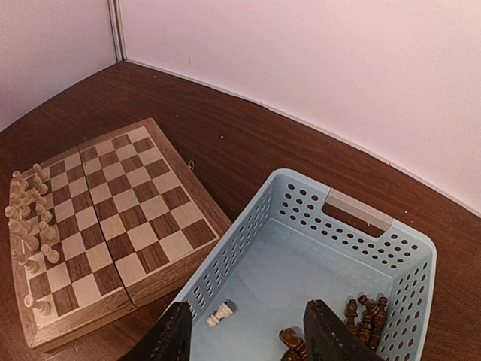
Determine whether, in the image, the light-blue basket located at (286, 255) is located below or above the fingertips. above
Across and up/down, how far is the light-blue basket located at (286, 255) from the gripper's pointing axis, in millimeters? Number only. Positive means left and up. (-49, -117)
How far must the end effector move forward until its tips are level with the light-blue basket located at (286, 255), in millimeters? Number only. 172
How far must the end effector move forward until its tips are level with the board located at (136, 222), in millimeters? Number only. 178
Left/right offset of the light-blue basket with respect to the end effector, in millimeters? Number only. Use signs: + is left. -49
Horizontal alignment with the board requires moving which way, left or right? left
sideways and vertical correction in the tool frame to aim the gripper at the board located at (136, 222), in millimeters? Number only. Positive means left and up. (132, -76)
